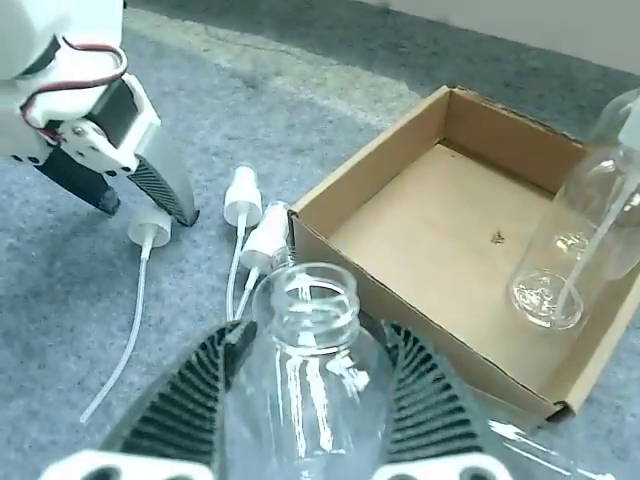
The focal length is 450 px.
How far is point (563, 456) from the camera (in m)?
0.20
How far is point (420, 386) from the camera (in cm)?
9.5
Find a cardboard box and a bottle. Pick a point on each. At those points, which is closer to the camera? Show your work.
Cardboard box: at (416, 212), depth ≈ 28.3 cm
Bottle: at (307, 402), depth ≈ 9.9 cm
Compare the depths: 9.9 < 28.3
Closer: bottle
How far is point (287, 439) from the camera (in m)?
0.10
